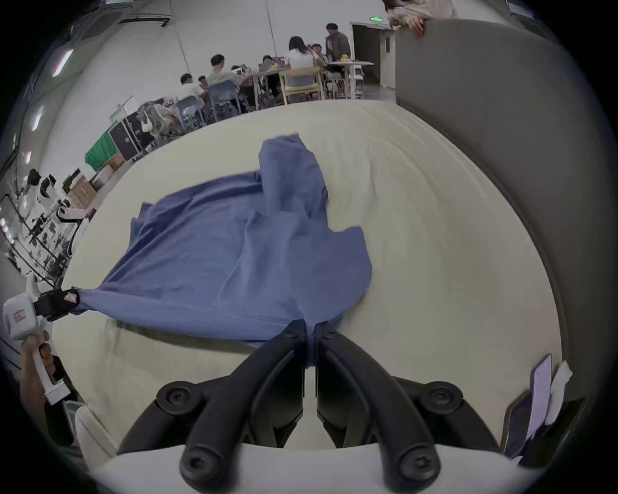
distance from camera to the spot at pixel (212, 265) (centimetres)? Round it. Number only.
22
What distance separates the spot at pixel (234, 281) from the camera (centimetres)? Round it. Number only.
20
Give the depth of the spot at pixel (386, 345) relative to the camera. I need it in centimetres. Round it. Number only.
18
